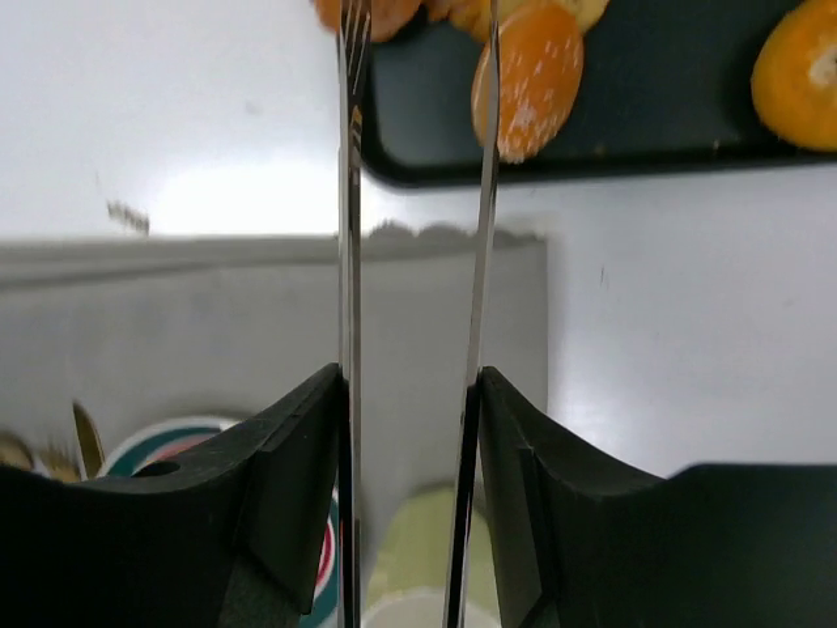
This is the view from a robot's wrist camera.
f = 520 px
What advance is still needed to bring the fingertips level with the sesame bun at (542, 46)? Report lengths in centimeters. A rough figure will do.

The sesame bun at (542, 46) is 18 centimeters ahead.

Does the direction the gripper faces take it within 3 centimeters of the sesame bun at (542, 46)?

No

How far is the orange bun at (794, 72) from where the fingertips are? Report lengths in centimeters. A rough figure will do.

Around 27 centimeters to the orange bun at (794, 72).

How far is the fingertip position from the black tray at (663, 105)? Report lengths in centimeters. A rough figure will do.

It's 26 centimeters.

